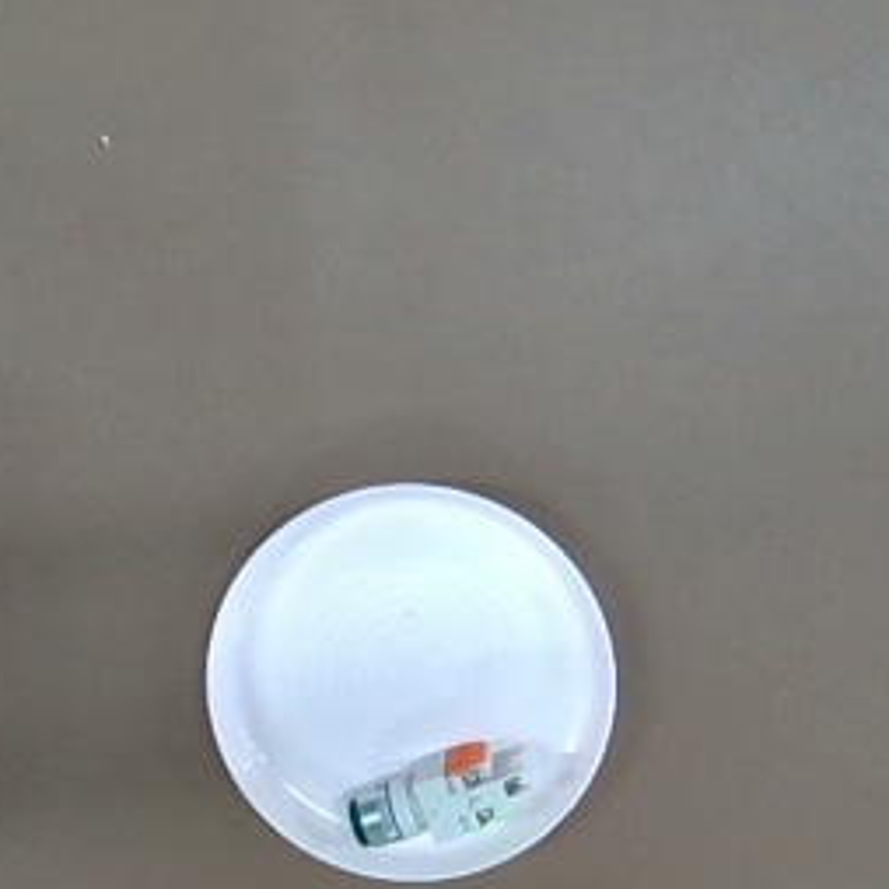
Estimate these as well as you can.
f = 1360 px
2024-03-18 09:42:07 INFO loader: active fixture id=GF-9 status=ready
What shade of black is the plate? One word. White
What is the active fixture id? The active fixture id is GF-9.
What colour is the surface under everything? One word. Brown
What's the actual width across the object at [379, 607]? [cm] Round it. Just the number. 18
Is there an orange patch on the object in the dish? Yes, there is.
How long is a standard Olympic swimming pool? An Olympic swimming pool is 50 metres long.
